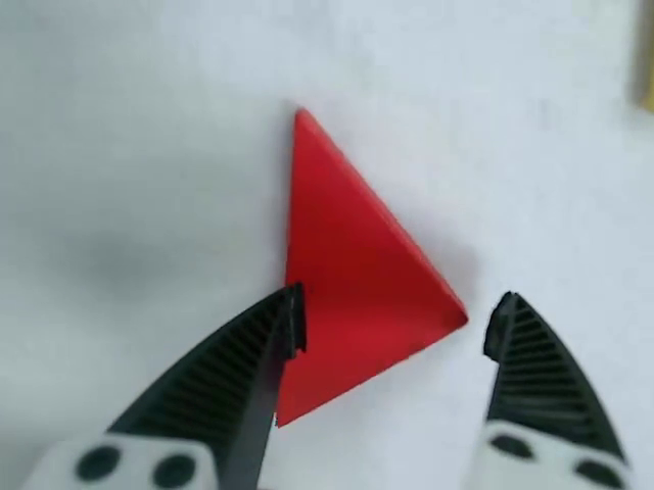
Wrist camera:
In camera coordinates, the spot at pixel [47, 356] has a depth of 14 centimeters.
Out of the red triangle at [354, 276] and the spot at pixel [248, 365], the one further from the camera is the red triangle at [354, 276].
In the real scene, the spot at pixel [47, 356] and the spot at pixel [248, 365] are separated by 8 centimeters, point to point.
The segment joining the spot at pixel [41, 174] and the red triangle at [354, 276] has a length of 8 centimeters.
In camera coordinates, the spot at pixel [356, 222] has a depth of 11 centimeters.
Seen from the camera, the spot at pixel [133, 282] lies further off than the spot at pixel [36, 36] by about 2 centimeters.
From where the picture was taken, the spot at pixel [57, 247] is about 12 centimeters away.
